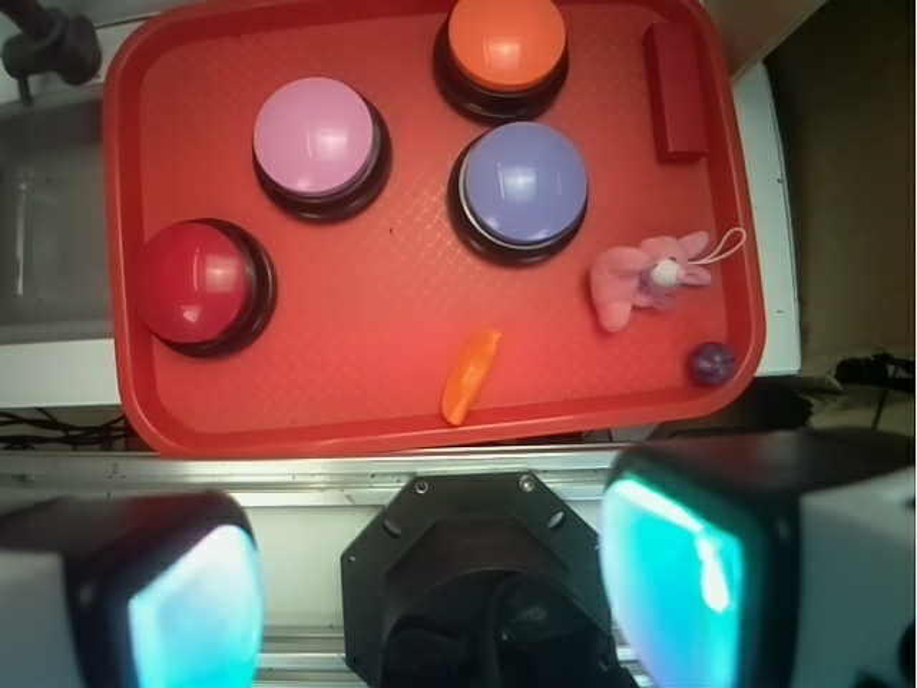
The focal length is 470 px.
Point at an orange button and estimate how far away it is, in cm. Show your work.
Position in the image: (502, 48)
Endpoints: (449, 47), (565, 47)
Span in pixels = 565 - 449 = 116 px
True span ~ 6.9 cm
Distance from the camera = focal length * true span / span in pixels = 470 * 6.9 / 116 = 28.0 cm
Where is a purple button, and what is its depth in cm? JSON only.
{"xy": [522, 185], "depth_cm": 26.5}
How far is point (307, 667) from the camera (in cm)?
28.1
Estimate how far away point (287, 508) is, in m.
0.287
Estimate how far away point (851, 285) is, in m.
0.284
